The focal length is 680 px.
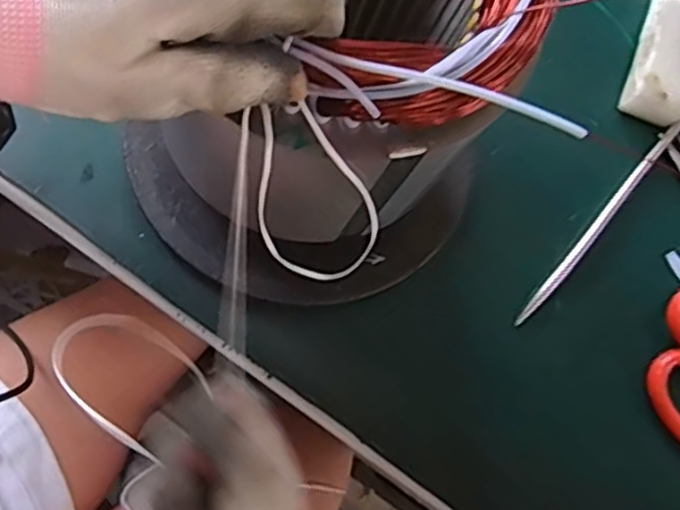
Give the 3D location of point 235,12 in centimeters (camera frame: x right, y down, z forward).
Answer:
(-3.0, -7.1, 19.0)

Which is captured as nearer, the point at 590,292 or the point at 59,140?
the point at 59,140

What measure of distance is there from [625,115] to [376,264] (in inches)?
7.64

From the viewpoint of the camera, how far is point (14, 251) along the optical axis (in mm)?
1008

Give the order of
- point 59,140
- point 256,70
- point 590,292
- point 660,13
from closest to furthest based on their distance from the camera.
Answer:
point 256,70
point 59,140
point 590,292
point 660,13

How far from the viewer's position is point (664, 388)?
386 millimetres

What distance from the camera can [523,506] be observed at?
38.0cm

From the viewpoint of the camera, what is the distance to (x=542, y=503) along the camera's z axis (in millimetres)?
380

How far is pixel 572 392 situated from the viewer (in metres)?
0.388

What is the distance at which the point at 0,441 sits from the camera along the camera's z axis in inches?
17.58

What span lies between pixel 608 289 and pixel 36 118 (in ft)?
1.082

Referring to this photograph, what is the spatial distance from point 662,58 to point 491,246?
16.3 cm

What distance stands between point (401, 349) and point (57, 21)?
25.9cm

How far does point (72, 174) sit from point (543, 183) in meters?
0.268

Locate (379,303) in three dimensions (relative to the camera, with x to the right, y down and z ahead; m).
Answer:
(0.019, 0.025, 0.380)

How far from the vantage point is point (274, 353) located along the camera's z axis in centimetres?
36.6

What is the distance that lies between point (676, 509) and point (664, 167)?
184 mm

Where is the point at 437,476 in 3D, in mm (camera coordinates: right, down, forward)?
(47, 112, 377)

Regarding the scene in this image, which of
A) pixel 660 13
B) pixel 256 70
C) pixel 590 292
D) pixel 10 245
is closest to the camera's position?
pixel 256 70

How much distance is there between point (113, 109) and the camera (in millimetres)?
196

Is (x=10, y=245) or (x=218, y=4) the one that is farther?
(x=10, y=245)

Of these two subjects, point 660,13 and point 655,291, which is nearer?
point 655,291

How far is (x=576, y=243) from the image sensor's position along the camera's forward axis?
40.2cm
